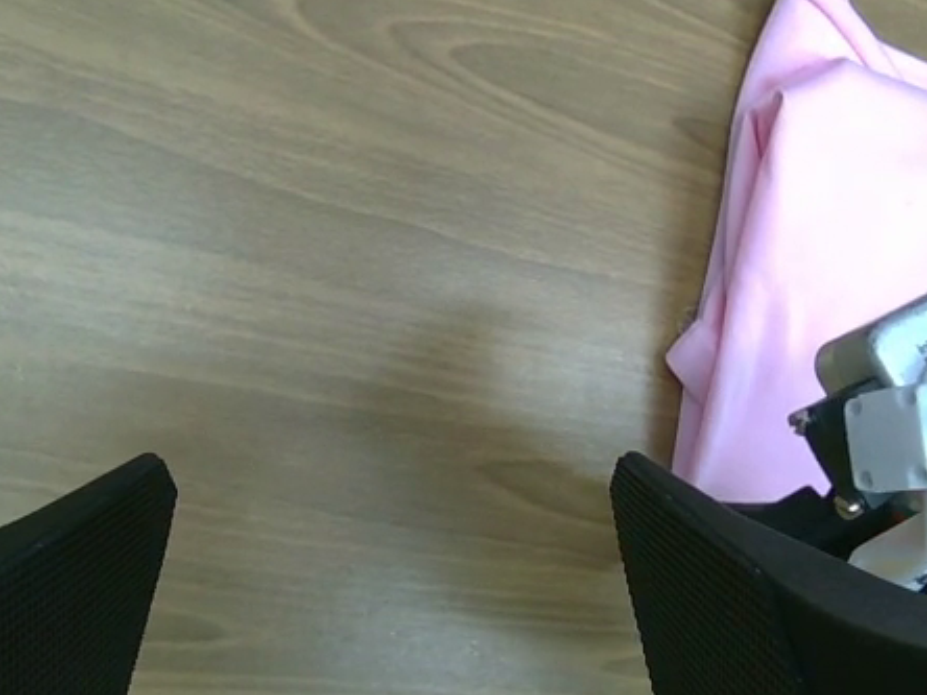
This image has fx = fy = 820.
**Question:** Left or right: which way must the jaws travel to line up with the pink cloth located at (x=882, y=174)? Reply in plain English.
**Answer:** The pink cloth is positioned to the gripper's right.

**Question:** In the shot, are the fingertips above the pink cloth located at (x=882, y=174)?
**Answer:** No.

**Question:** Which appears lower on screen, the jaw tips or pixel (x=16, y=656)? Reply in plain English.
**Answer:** In the 2D image, pixel (x=16, y=656) appears lower than the jaw tips.

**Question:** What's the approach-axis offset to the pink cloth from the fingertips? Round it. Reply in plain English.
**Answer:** Looking down the gripper's axis, the fingertips are behind the pink cloth by 18 cm.

